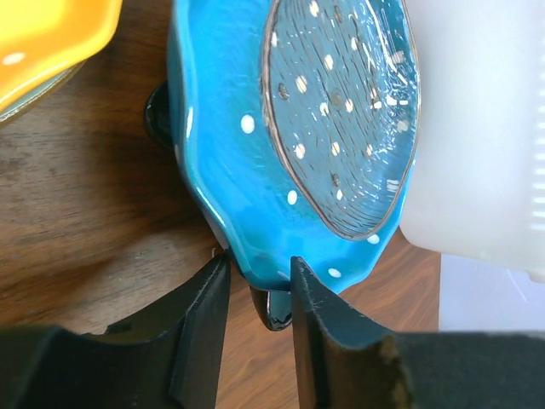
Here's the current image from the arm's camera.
Q: Sideways adjustment for the blue plate @ (266, 215)? (in inches)
A: I'd say 0.1 inches to the right.
Q: Sideways adjustment for the yellow gridded plate @ (48, 36)? (in inches)
A: I'd say 2.4 inches to the left.
Q: Distance of the blue plate @ (266, 215) from the lens? (in inches)
A: The camera is 6.0 inches from the blue plate @ (266, 215).
